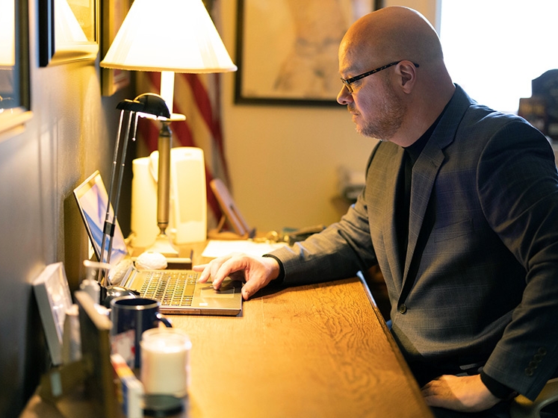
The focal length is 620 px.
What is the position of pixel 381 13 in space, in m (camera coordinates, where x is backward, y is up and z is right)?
(-1.55, 0.49, 0.25)

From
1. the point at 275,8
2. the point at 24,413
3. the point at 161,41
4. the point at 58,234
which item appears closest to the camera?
the point at 24,413

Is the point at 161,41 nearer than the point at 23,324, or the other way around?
the point at 23,324

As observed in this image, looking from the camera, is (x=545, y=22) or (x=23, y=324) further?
(x=545, y=22)

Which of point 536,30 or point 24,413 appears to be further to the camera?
point 536,30

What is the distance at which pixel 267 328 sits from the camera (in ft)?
4.09

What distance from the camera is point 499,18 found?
10.8ft

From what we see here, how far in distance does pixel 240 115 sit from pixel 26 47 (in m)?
2.07

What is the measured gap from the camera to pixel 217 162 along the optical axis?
9.87 feet

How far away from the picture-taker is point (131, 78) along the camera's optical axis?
8.50ft

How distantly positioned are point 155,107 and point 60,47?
0.89ft

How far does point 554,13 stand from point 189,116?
6.53ft

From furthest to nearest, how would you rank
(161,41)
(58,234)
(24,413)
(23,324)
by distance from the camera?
1. (161,41)
2. (58,234)
3. (23,324)
4. (24,413)

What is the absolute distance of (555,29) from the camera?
10.8 feet

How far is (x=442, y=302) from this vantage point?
55.9 inches

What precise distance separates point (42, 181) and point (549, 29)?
2.97 m

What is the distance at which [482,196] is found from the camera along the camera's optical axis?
134 cm

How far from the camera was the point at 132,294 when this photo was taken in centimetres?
127

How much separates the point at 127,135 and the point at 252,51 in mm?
1644

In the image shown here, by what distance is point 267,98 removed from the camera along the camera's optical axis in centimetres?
305

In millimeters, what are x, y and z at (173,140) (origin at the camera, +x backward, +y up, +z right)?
(-2923, 320, -493)

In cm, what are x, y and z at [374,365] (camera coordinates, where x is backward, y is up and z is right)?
(-108, -27, 17)

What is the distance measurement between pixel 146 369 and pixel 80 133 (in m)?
0.84
